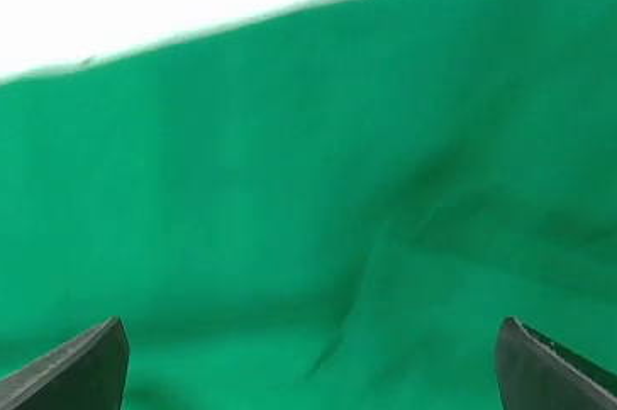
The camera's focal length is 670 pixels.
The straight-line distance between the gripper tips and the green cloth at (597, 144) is 4 inches.
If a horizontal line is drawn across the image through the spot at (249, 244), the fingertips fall below it.
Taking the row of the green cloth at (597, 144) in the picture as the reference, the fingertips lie below it.
